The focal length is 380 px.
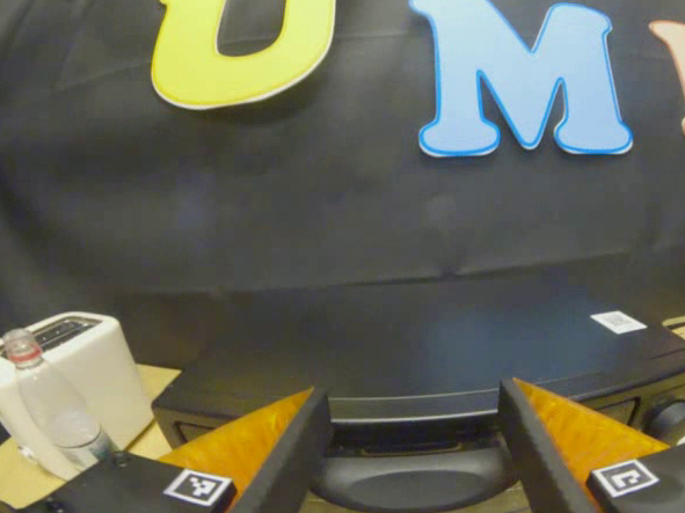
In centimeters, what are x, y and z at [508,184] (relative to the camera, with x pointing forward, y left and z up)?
(45.6, -22.3, 10.9)

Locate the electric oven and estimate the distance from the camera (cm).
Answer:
(424, 381), 19.2 cm

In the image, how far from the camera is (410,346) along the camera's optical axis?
0.776 ft

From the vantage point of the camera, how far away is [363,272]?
502 millimetres

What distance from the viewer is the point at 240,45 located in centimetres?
47.3

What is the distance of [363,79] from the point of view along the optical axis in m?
0.461

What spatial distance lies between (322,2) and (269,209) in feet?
1.213

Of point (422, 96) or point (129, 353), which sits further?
point (422, 96)

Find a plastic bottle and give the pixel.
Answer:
(48, 400)

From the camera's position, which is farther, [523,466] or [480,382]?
[480,382]

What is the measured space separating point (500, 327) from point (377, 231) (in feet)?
0.893

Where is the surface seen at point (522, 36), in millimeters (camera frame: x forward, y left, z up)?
(420, -261, 380)

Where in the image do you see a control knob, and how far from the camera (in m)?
[670,418], 0.137 m

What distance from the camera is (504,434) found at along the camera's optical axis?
0.412 ft

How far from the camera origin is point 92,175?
1.688 ft

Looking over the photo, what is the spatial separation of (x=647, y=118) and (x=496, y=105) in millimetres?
280

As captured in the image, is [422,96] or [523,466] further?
[422,96]

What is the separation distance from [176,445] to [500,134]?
1.716 feet

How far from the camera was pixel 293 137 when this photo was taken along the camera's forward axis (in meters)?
0.483

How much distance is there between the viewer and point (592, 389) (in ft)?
0.489
